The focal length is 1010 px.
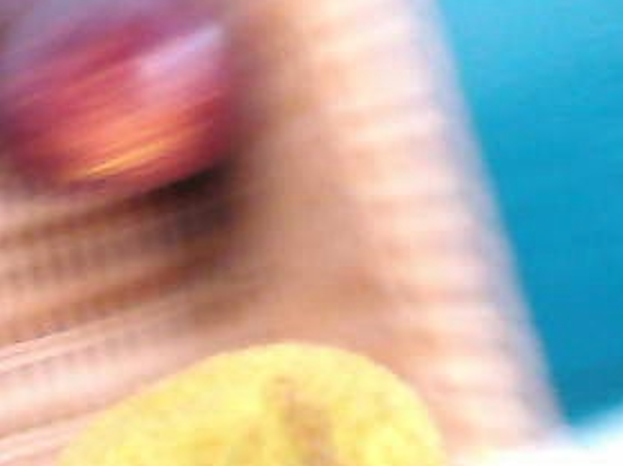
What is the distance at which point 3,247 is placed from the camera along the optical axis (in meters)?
0.245

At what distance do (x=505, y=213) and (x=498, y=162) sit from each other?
14 mm

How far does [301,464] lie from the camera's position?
0.103 meters

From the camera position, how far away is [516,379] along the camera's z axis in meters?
0.267

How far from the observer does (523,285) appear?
0.272 m

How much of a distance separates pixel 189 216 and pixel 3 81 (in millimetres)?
61

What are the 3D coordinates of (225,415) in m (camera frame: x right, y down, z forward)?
(-0.009, 0.020, 0.108)

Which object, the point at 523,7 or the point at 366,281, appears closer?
the point at 366,281

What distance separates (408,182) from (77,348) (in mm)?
92

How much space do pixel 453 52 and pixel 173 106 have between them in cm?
10.1

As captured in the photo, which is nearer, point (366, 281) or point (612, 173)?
point (366, 281)

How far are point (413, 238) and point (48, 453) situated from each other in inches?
4.00

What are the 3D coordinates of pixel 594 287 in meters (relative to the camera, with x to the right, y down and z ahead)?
(0.075, 0.015, 0.275)

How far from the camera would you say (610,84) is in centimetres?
28.6

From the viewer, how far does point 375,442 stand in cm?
10.8

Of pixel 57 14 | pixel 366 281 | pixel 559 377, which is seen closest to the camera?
pixel 57 14

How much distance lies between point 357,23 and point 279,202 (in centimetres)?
5.0

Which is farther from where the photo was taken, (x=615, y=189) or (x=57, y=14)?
(x=615, y=189)

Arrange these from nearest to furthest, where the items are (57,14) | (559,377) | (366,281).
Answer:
(57,14)
(366,281)
(559,377)

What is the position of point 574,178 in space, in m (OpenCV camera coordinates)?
(0.071, -0.015, 0.280)

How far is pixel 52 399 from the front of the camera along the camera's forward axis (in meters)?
0.240

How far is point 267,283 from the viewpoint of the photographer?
253mm

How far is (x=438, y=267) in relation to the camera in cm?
20.9
